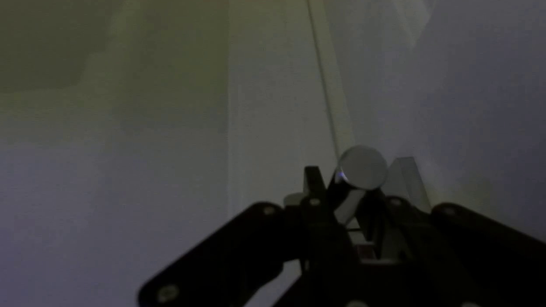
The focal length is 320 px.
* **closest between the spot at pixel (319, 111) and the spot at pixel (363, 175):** The spot at pixel (363, 175).
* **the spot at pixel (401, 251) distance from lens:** 0.097 m.
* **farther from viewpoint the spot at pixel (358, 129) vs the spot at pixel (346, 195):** The spot at pixel (358, 129).
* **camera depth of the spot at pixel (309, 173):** 0.160 m.
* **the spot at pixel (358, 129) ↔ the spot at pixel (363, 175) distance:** 0.187 m.
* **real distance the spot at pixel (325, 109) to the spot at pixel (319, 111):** 0.007 m.
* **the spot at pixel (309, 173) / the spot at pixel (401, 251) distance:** 0.069 m.
